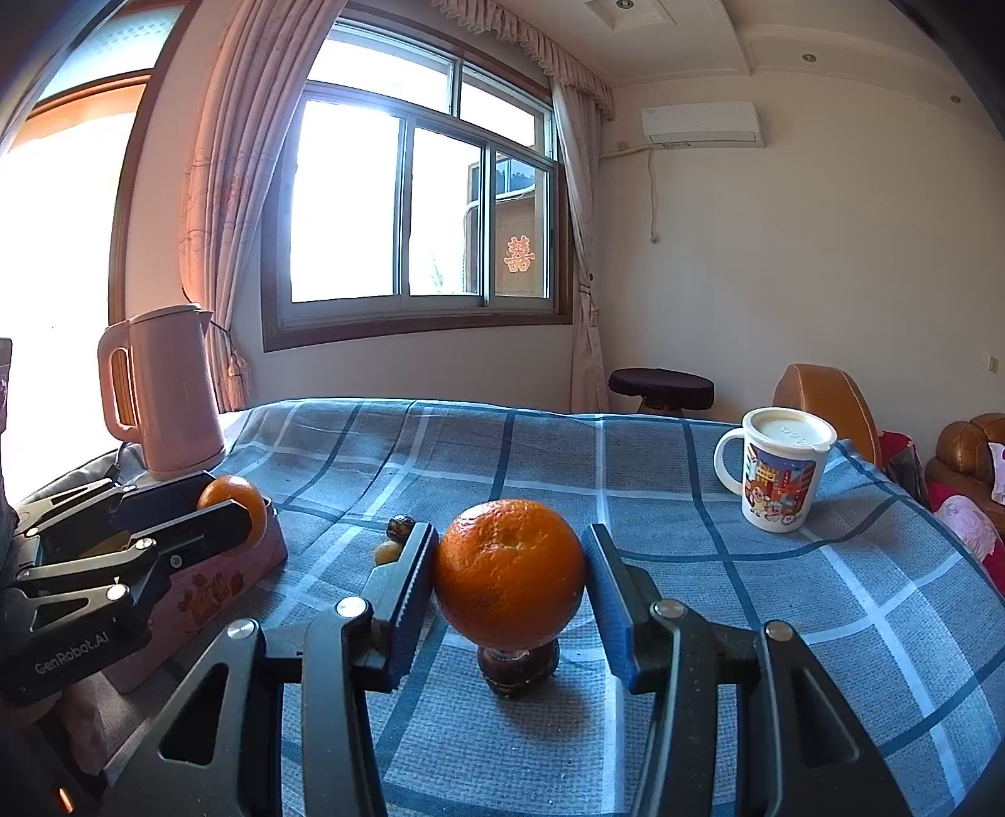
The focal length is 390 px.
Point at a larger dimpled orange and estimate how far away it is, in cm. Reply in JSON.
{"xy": [509, 575], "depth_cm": 9.5}
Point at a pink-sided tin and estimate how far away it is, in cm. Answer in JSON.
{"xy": [208, 584], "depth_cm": 18.7}
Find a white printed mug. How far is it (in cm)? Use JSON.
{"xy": [782, 477], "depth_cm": 27.1}
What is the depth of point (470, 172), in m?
1.648
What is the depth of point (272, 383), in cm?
110.0
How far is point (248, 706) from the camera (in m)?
0.043
